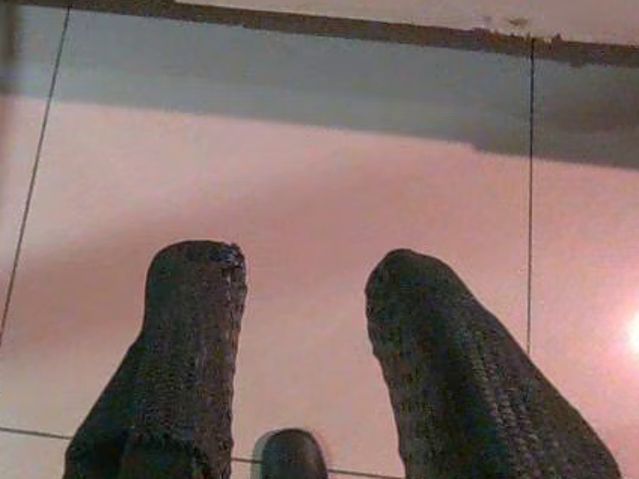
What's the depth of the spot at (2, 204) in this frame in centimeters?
It's 66.9 cm away.

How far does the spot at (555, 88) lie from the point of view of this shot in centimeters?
76.3 cm, roughly.

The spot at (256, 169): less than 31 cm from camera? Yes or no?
No

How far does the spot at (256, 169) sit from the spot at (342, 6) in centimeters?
Best guess: 19.9 cm.

